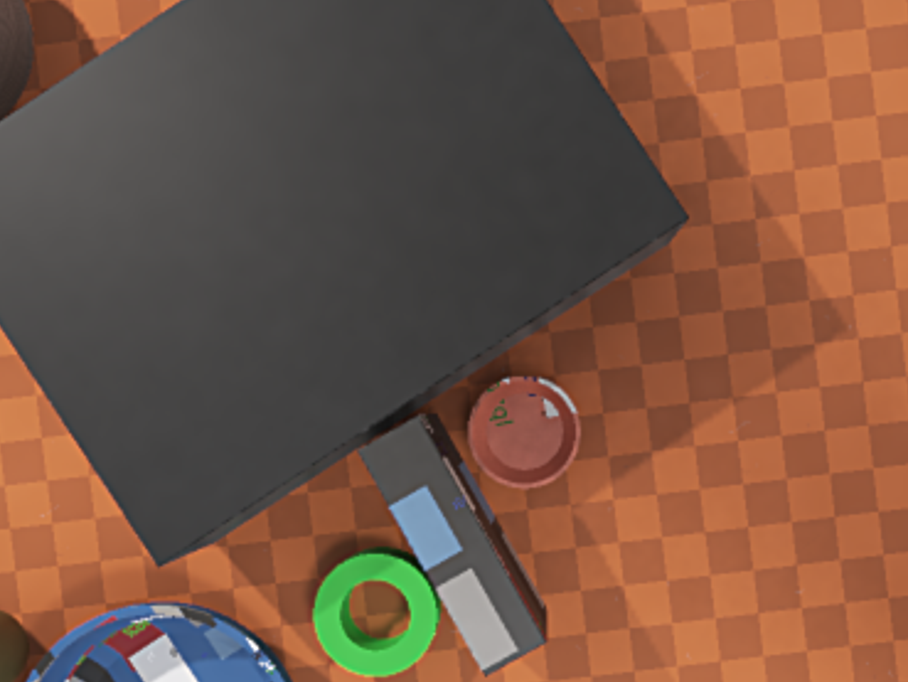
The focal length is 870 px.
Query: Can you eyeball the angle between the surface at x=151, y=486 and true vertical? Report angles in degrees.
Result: Approx. 90°
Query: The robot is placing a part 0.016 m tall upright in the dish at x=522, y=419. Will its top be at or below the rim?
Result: No
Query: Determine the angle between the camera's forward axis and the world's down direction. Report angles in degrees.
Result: Approx. 7°
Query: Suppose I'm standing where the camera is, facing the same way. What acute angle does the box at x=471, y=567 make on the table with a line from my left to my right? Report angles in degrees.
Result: Approx. 61°
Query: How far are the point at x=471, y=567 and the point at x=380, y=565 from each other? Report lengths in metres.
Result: Approx. 0.061 m
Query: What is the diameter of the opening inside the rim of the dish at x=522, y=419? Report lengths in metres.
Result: Approx. 0.047 m
